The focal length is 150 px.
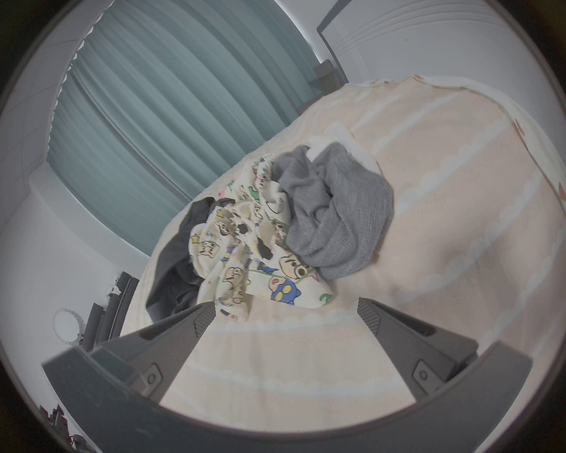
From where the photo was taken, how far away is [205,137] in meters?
1.108

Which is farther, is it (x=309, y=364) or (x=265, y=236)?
(x=265, y=236)

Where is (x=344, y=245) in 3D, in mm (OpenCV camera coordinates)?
(63, 20, 147)

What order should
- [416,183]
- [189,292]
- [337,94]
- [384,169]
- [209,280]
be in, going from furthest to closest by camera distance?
[337,94], [189,292], [209,280], [384,169], [416,183]

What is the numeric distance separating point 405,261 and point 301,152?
8.70 inches

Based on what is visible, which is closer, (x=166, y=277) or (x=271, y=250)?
(x=271, y=250)

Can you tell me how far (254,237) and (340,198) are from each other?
151 mm

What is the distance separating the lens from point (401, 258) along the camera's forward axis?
130mm

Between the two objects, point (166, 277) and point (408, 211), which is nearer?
point (408, 211)

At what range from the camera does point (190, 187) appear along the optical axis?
1401mm

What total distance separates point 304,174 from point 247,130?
3.949 ft

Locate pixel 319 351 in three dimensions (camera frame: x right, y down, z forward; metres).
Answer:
(0.041, 0.137, 0.135)

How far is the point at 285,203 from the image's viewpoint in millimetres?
214

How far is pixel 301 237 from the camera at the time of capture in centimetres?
19.0

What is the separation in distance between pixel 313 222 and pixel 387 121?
0.597 feet

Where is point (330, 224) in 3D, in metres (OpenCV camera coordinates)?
(0.053, -0.001, 0.163)

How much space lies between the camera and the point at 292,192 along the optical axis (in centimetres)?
21.5

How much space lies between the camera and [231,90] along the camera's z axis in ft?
2.909

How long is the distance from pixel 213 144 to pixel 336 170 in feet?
4.440

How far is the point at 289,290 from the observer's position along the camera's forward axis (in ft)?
0.663

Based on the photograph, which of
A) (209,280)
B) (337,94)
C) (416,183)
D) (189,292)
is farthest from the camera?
(337,94)

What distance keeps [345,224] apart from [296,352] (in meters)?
0.158

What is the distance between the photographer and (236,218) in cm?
32.4
